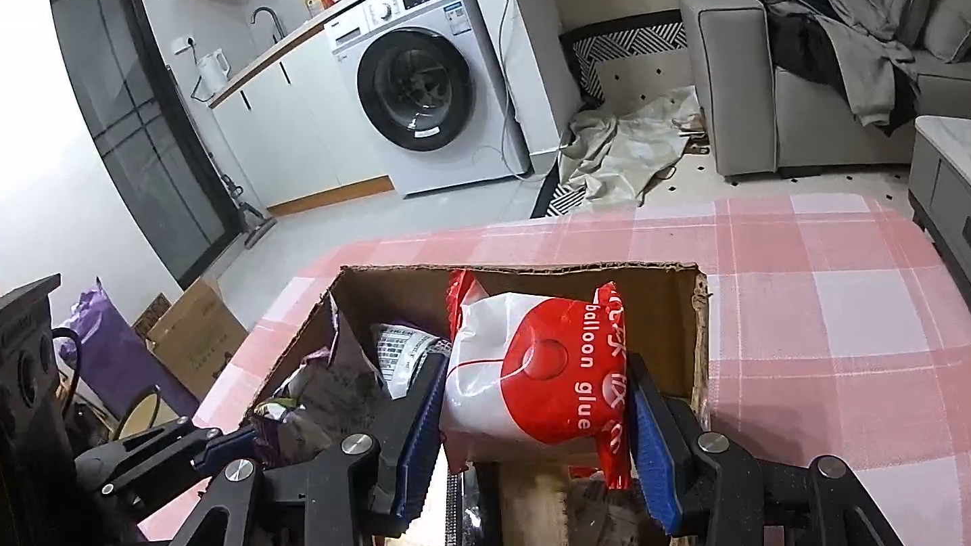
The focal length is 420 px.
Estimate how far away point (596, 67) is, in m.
1.753
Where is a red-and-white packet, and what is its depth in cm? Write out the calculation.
Location: (538, 367)
Opposite edges: (448, 374), (626, 384)
Size in pixels = √((626 − 448)² + (384 − 374)²) = 178 px
Physical size ≈ 4.8 cm
Depth = focal length × physical size ÷ size in pixels = 420 × 4.8 ÷ 178 = 11.3 cm
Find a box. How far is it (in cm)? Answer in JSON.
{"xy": [196, 337], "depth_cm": 96.5}
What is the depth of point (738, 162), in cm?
110.6
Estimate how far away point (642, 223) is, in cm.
34.4
